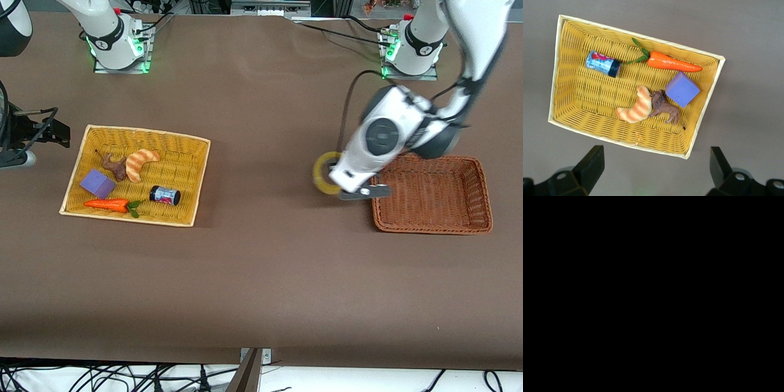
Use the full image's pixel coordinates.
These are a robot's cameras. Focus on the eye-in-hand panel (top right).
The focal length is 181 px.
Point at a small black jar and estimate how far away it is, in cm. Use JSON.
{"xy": [604, 64], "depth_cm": 44.0}
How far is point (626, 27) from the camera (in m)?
0.467
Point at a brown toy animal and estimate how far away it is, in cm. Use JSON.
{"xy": [665, 107], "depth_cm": 49.2}
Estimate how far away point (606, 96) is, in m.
0.513
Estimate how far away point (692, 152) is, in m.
0.562
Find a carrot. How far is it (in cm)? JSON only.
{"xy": [672, 61], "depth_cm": 46.1}
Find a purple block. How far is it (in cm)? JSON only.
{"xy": [682, 89], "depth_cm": 44.3}
